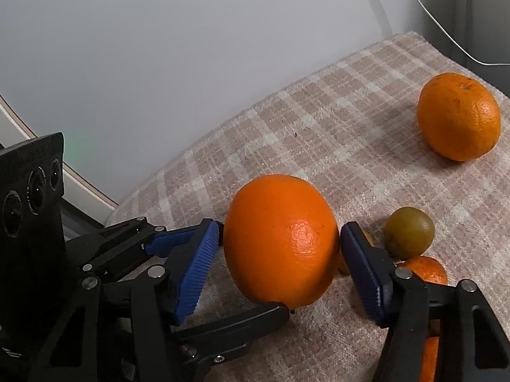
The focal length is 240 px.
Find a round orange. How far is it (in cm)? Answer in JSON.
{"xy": [280, 231], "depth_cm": 10.2}
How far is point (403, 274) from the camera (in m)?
0.07
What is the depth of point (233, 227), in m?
0.11
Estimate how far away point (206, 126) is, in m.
0.26
